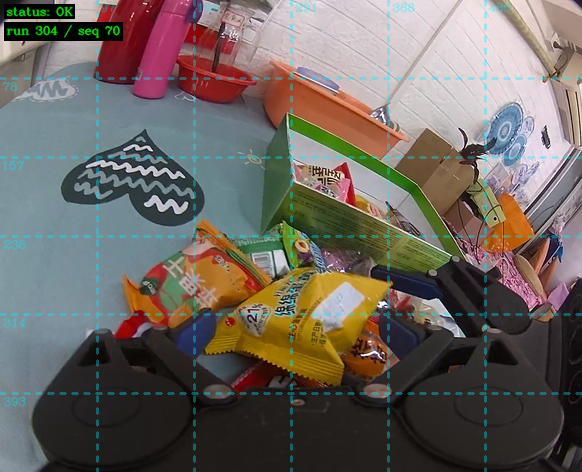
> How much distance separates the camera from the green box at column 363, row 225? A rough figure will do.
about 10 in
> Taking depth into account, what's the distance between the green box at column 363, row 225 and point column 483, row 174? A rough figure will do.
about 49 in
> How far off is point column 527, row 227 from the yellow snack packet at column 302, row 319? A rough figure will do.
about 57 in
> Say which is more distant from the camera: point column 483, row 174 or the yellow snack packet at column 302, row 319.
point column 483, row 174
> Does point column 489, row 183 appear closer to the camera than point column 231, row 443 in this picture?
no
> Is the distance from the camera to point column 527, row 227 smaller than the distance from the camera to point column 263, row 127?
no
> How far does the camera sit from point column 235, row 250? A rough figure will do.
about 7 in
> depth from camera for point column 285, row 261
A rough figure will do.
about 8 in
